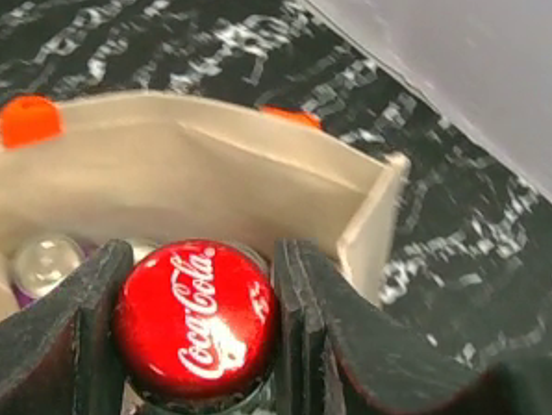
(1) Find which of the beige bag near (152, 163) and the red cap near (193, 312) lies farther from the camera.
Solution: The beige bag sits farther back.
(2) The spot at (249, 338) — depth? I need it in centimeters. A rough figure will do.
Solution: About 11 cm from the camera.
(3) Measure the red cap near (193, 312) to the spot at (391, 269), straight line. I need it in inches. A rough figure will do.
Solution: They're about 23 in apart.
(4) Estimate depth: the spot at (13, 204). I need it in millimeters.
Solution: That's 536 mm.
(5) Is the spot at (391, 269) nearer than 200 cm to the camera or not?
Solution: yes
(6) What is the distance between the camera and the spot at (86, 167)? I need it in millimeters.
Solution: It's 523 mm away.
